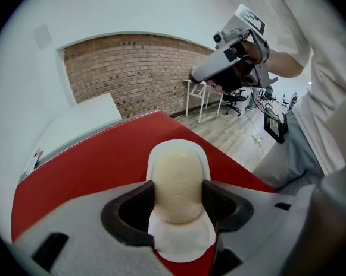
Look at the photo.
- the surface at column 192, row 139 depth estimate: 0.254 metres
- nearer of the surface at column 113, row 127 and the surface at column 222, row 89: the surface at column 222, row 89
- the surface at column 188, row 90 depth from viewpoint: 1.735 metres
